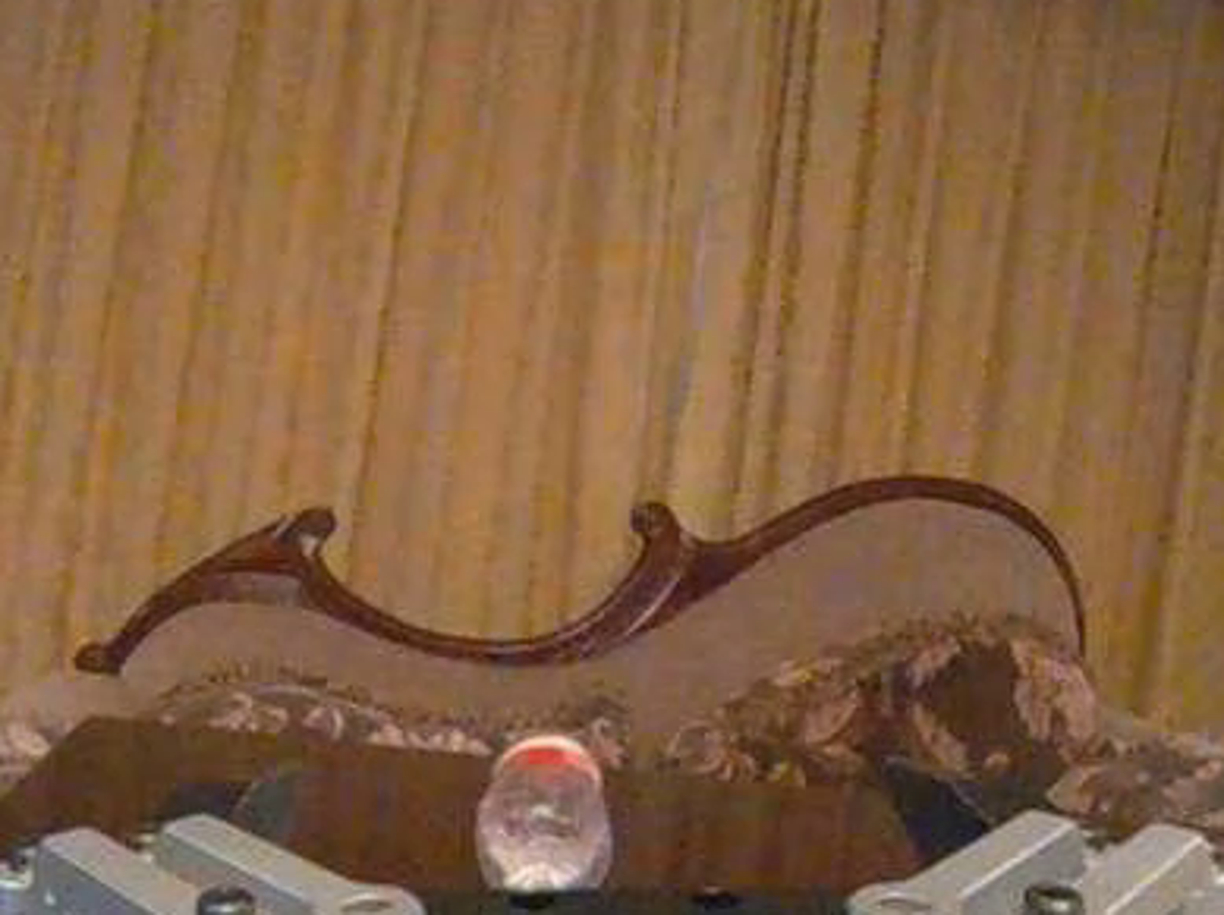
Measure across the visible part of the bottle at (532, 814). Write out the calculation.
Physical span ≈ 6.7 cm
Opposite edges: (476, 814), (608, 814)
Span in the image = 608 − 476 = 132 px
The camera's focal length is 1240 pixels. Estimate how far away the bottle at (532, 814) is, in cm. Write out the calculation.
Depth = focal length × physical span ÷ span in the image = 1240 × 6.7 ÷ 132 = 62.9 cm
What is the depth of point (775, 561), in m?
2.113
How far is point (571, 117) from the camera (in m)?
2.556
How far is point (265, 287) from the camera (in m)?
2.487
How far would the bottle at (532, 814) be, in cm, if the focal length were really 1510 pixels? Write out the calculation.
Depth = focal length × physical span ÷ span in the image = 1510 × 6.7 ÷ 132 = 76.6 cm
